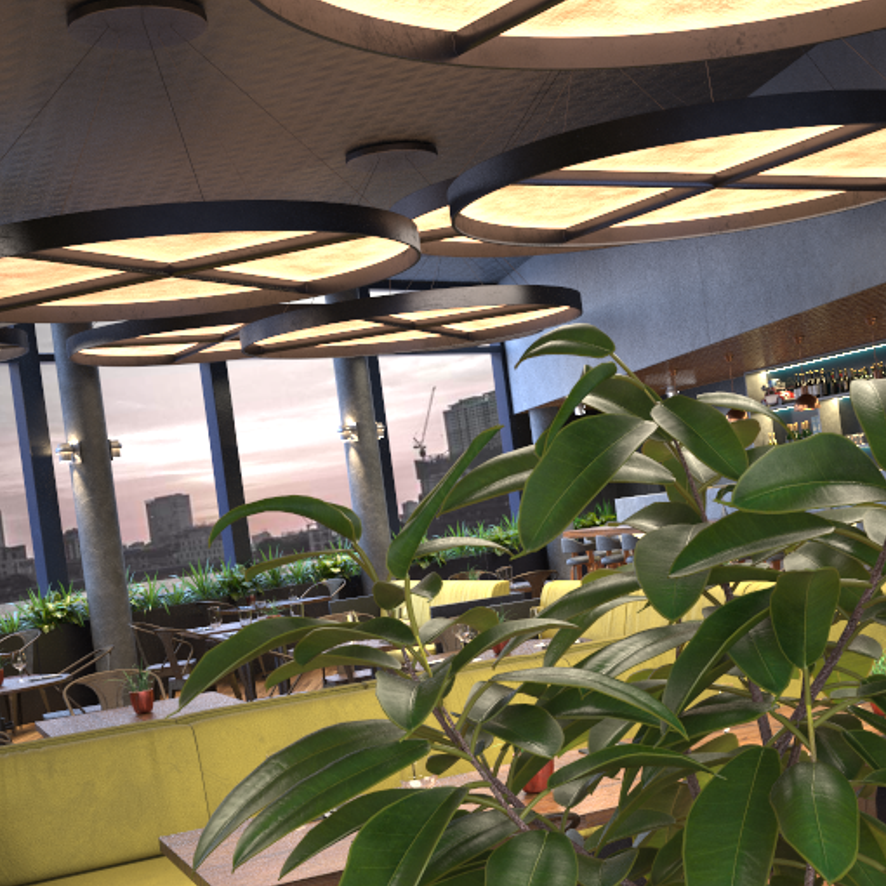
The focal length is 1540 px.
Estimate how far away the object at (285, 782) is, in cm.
414.3
